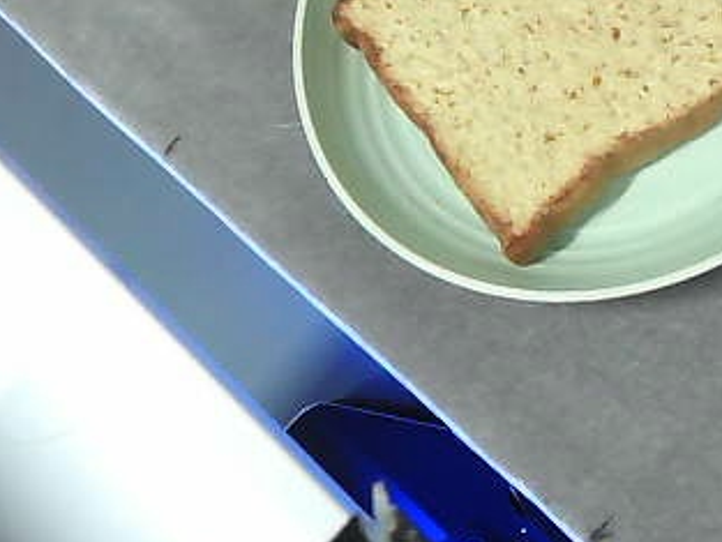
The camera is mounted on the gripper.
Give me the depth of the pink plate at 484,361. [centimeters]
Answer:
I can't spot any pink plate.
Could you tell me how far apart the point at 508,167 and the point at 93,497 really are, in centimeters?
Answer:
19.2 centimetres
